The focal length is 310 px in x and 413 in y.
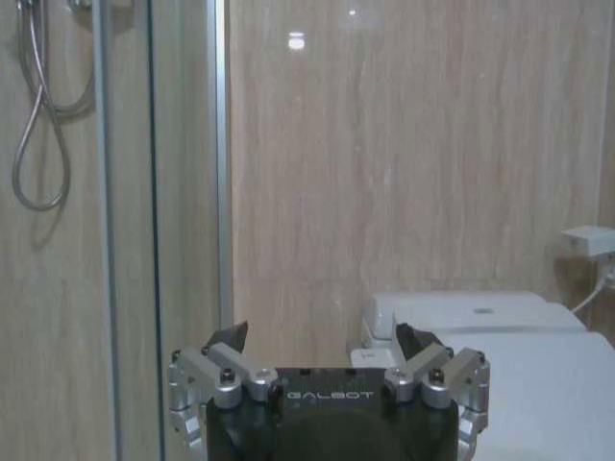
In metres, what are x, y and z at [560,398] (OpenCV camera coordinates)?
(0.414, 0.201, 0.505)

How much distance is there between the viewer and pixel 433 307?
67.8 cm

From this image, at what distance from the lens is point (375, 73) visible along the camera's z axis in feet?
2.797

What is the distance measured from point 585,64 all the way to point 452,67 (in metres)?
0.377

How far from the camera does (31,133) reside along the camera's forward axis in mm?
824

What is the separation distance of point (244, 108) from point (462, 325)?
657 mm

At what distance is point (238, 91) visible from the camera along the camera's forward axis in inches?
33.18

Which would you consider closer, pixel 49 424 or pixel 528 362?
pixel 528 362

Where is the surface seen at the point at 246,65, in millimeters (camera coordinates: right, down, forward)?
(-165, -339, 839)

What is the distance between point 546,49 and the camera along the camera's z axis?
0.861 metres

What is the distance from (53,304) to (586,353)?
1.213 m

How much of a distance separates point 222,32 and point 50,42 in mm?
458

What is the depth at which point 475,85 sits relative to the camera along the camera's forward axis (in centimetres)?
86.2

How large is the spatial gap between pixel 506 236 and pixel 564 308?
237 mm

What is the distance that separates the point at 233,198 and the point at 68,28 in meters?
0.542

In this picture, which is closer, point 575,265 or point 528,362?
point 528,362

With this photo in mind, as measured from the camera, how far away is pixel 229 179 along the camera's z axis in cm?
84.3

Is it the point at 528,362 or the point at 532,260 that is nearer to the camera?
the point at 528,362

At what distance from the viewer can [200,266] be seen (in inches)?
29.01

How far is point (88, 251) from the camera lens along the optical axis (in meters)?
0.853

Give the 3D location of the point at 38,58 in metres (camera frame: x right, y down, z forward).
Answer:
(-0.674, -0.332, 0.790)
